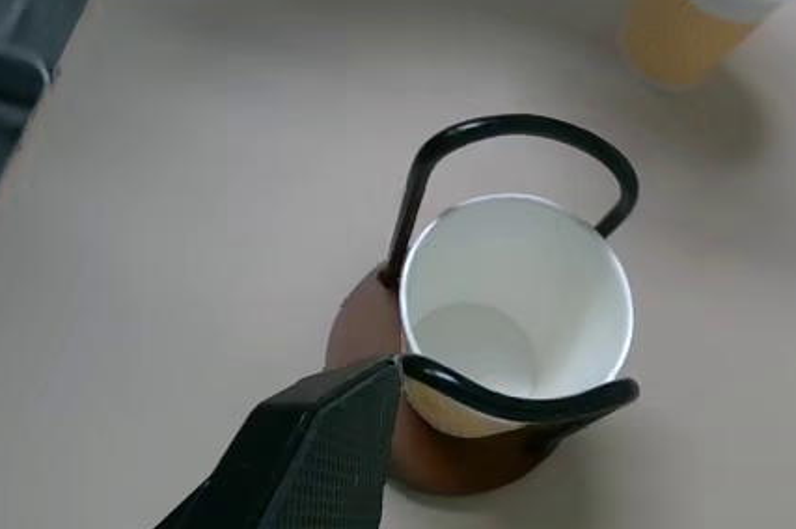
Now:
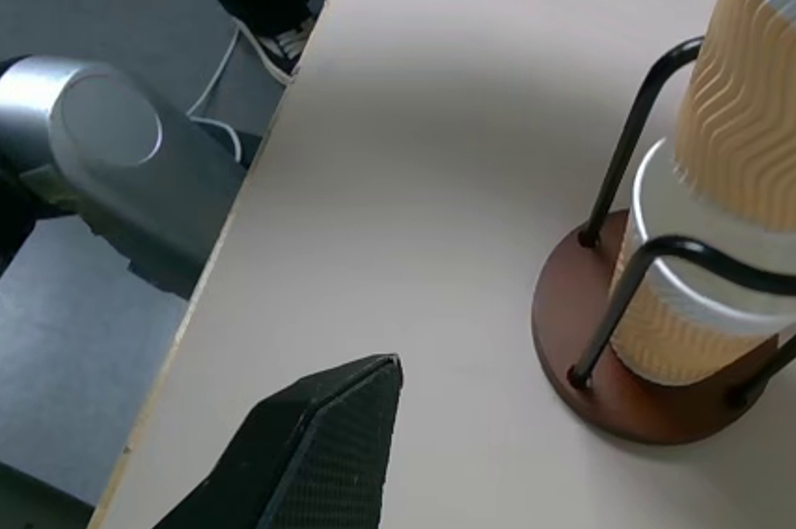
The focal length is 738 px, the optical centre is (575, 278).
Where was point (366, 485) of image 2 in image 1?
on the gripper
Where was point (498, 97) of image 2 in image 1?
[299, 116]
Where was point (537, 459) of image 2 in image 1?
hidden
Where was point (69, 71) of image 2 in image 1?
out of view
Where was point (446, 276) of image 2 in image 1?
[231, 324]
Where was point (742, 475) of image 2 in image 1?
[535, 520]
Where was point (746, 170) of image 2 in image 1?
moved
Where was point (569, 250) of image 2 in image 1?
[368, 291]
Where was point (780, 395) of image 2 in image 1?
[578, 437]
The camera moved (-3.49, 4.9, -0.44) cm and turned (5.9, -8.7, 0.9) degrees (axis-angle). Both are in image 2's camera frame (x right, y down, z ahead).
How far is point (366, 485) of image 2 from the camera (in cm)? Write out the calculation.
In image 1: it moves with the camera, so can't triangulate
Estimated depth ≈ 8.7 cm
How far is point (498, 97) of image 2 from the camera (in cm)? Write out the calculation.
In image 1: (299, 116)
Lens distortion: small
Without the rotation = (299, 116) rotated by (-5.9, 8.7, -0.9) degrees = (422, 203)
Shift in y = 203 - 97 = 106 px
Pixels from centre = 203 - 278 = -75 px
Depth = (focal length · move down - pixels from centre · move ahead) / shift = (738 · 4.9 - (-75) · (-0.44)) / 106 = (3616.2 - 33) / 106 = 3583.2 / 106 = 33.8 cm
